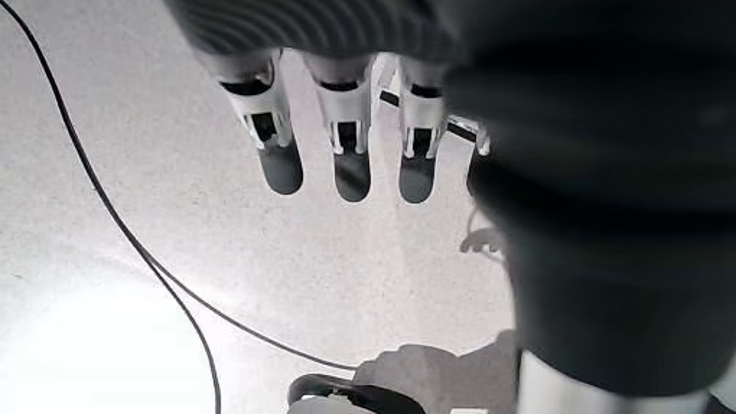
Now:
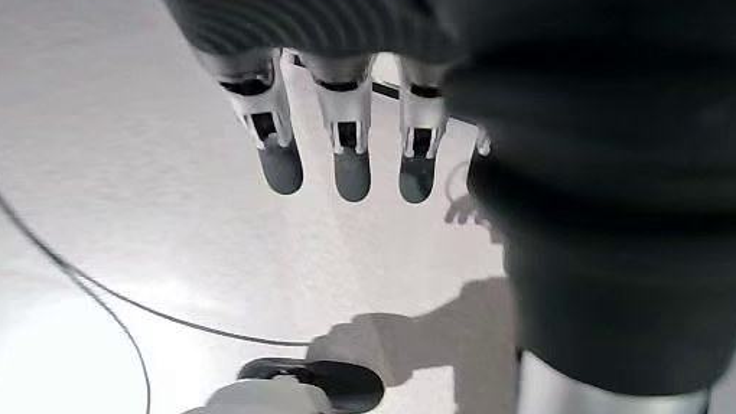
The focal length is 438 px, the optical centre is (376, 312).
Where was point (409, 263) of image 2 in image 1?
[466, 302]
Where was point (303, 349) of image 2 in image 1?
[352, 371]
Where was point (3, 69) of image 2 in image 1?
[125, 76]
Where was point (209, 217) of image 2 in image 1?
[286, 233]
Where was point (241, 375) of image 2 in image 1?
[297, 389]
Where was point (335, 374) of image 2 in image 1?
[381, 400]
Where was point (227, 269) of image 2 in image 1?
[294, 284]
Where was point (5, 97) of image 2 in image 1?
[122, 101]
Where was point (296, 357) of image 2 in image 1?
[345, 377]
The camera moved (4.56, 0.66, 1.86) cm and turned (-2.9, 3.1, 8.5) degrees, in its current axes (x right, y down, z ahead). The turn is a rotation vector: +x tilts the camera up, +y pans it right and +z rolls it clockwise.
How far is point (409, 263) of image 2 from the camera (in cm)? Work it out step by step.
Same point in image 1: (466, 302)
Lens distortion: small
Without the rotation = (466, 302) rotated by (2.9, -3.1, -8.5) degrees = (438, 269)
Parallax in x = 438 - 409 = 29 px
Pixels from centre = 438 - 376 = 62 px
Depth = (focal length · move right - pixels from centre · move ahead) / parallax = (438 · 4.56 - 62 · 1.86) / 29 = (1997.28 - 115.32) / 29 = 1881.96 / 29 = 64.9 cm
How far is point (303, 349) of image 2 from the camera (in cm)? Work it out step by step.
Same point in image 1: (352, 371)
Lens distortion: small
Without the rotation = (352, 371) rotated by (2.9, -3.1, -8.5) degrees = (336, 353)
Parallax in x = 336 - 303 = 33 px
Pixels from centre = 336 - 376 = -40 px
Depth = (focal length · move right - pixels from centre · move ahead) / parallax = (438 · 4.56 - (-40) · 1.86) / 33 = (1997.28 - (-74.4)) / 33 = 2071.68 / 33 = 62.8 cm
